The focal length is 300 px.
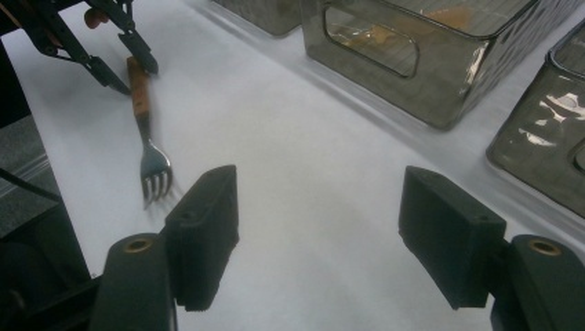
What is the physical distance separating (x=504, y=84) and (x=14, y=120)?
63.62 inches

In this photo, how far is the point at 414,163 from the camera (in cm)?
20.4

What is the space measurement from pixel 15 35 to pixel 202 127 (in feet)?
1.110

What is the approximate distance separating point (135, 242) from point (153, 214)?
159mm

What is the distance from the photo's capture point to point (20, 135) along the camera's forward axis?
1249mm

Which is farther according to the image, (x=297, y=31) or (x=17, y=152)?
(x=17, y=152)

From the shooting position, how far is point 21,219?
1010 millimetres

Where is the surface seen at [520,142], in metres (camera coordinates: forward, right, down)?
(0.168, 0.129, -0.013)

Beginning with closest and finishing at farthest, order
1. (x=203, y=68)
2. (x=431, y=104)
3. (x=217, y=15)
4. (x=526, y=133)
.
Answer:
1. (x=526, y=133)
2. (x=431, y=104)
3. (x=203, y=68)
4. (x=217, y=15)

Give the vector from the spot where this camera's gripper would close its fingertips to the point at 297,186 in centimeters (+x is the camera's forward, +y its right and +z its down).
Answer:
(9.5, -0.5, 0.8)

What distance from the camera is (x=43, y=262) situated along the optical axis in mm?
252

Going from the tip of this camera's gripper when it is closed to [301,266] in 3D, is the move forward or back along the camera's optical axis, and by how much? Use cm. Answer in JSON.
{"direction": "forward", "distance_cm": 6.5}

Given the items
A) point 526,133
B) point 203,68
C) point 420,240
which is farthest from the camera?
point 203,68

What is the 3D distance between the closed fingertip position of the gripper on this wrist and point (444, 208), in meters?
0.047

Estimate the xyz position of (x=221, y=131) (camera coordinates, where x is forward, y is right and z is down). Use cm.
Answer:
(24.6, -5.8, -2.8)

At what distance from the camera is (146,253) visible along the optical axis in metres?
0.063

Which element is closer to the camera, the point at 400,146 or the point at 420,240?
the point at 420,240

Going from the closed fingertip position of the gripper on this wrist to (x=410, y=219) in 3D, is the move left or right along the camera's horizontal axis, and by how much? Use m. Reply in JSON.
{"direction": "right", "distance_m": 0.028}

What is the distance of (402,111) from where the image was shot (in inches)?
9.07

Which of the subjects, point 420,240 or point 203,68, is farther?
point 203,68

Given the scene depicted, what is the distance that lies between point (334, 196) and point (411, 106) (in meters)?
0.088

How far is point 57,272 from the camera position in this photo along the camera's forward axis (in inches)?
9.66

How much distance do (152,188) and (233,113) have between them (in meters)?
0.088

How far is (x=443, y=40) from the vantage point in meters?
0.164

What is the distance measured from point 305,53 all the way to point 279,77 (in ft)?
0.131

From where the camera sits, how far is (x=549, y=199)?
0.178 m

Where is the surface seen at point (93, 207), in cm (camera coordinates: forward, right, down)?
(22.2, -14.9, 3.1)
